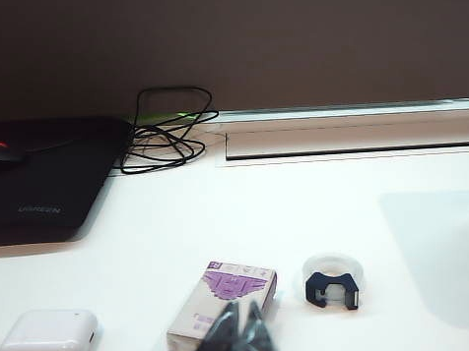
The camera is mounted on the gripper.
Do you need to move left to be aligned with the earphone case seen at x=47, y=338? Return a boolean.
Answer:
true
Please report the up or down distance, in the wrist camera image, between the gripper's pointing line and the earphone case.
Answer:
down by 6.5in
